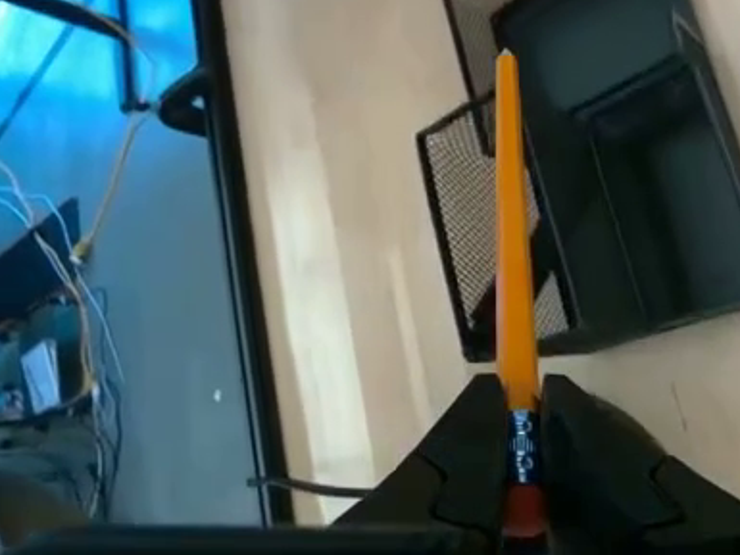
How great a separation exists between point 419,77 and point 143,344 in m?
2.316

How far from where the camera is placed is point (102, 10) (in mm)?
2912

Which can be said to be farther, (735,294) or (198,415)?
(198,415)

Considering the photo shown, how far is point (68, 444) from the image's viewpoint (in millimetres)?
2957

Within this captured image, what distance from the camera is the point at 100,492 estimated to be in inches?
107.31

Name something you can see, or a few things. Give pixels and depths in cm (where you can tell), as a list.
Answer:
- metal band [519, 452]
- organizer [650, 177]: 28.5 cm

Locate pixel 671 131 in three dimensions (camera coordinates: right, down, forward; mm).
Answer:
(143, -70, 279)

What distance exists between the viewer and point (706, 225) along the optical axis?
0.264m

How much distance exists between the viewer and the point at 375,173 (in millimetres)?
436

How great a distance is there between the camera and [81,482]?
285.1 cm

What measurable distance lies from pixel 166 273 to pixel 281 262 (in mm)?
2021

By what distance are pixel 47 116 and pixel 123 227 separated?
111.4cm

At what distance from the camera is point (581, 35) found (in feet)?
1.060

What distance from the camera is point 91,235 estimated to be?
9.606 feet

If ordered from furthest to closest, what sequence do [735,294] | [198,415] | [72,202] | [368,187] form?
[72,202]
[198,415]
[368,187]
[735,294]

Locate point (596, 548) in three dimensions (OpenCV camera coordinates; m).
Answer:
(0.025, 0.030, 0.065)

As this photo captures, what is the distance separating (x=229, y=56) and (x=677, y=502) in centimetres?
59.0

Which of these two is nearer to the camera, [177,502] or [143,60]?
[177,502]
